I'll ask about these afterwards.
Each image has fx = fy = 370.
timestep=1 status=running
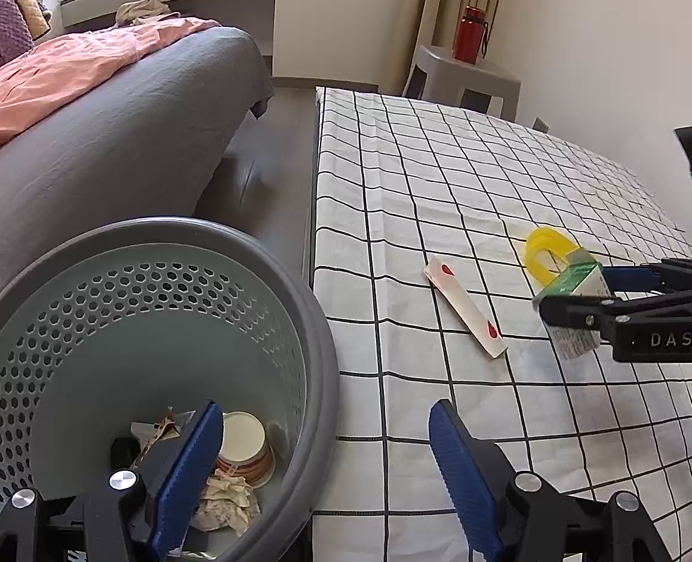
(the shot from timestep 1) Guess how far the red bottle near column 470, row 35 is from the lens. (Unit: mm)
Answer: I'd say 859 mm.
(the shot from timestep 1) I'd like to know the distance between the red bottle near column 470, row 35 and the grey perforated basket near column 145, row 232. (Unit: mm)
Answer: 1059 mm or so.
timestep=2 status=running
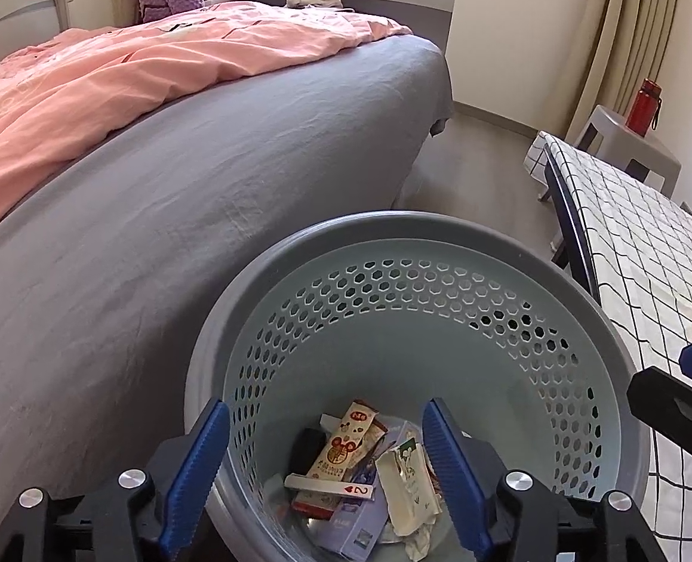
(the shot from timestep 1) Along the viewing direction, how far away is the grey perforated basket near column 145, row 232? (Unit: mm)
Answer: The camera is 246 mm from the grey perforated basket near column 145, row 232.
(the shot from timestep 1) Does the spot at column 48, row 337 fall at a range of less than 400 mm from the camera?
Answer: yep
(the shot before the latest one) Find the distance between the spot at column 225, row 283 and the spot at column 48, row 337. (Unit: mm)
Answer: Just about 164 mm.
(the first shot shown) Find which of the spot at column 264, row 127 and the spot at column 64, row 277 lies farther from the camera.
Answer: The spot at column 264, row 127, by depth.
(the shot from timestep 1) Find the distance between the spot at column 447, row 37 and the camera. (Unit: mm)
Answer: I'd say 1422 mm.
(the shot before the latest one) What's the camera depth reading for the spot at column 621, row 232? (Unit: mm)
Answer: Around 393 mm.
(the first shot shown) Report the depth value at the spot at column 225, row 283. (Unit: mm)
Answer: It's roughly 265 mm from the lens.
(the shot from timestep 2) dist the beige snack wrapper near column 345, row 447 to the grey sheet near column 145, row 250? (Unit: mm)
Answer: Straight line: 249 mm.
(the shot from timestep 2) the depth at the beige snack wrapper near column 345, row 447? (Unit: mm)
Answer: That's 325 mm.
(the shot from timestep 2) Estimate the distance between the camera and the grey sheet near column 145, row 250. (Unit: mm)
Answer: The grey sheet near column 145, row 250 sits about 207 mm away.
